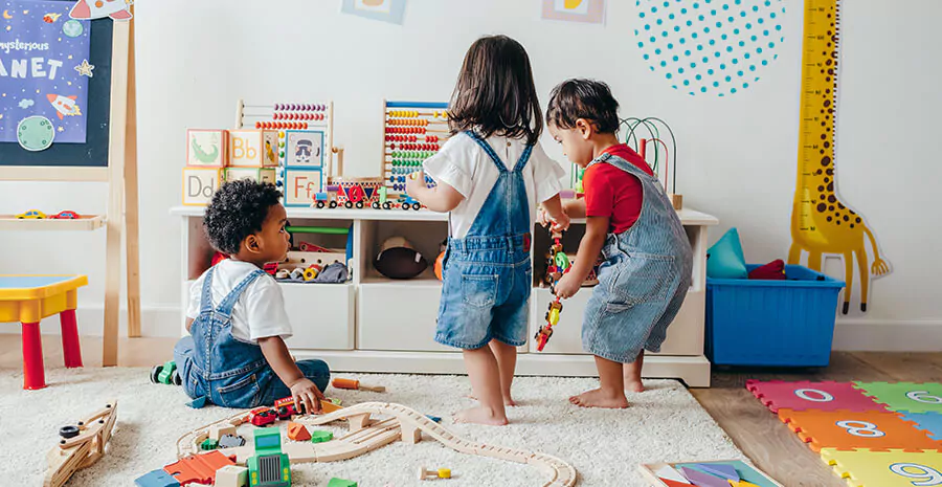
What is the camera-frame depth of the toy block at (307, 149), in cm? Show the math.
Edges: (283, 148), (326, 147)
Actual span across the line of sight ≈ 13.4 cm
Span in pixels = √((326 - 283)² + (148 - 147)²) = 43 px
Focal length ≈ 830 px
Depth = focal length × actual span / span in pixels = 830 × 13.4 / 43 = 258.7 cm
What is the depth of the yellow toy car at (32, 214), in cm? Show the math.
Edges: (15, 215), (46, 215)
Actual span across the line of sight ≈ 8.9 cm
Span in pixels = 46 - 15 = 31 px
Depth = focal length × actual span / span in pixels = 830 × 8.9 / 31 = 238.3 cm
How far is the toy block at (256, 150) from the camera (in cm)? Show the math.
Edges: (227, 148), (278, 148)
Actual span across the line of sight ≈ 15.6 cm
Span in pixels = 278 - 227 = 51 px
Depth = focal length × actual span / span in pixels = 830 × 15.6 / 51 = 253.9 cm
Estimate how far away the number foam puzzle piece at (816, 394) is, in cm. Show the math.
Edges: (745, 383), (886, 410)
Actual span across the line of sight ≈ 38.7 cm
Span in pixels = √((886 - 745)² + (410 - 383)²) = 144 px
Depth = focal length × actual span / span in pixels = 830 × 38.7 / 144 = 223.1 cm
